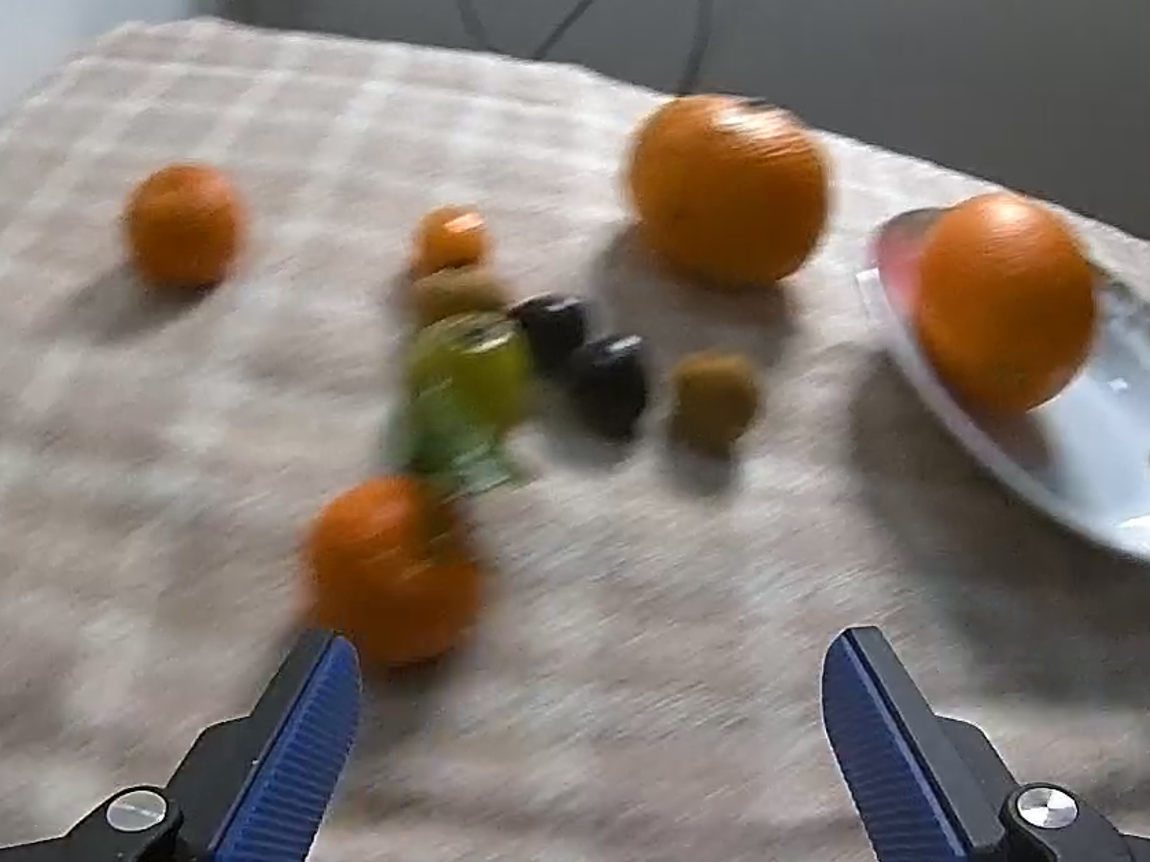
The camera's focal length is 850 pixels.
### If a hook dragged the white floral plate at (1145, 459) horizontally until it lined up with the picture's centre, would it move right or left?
left

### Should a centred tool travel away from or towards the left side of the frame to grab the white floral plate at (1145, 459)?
away from

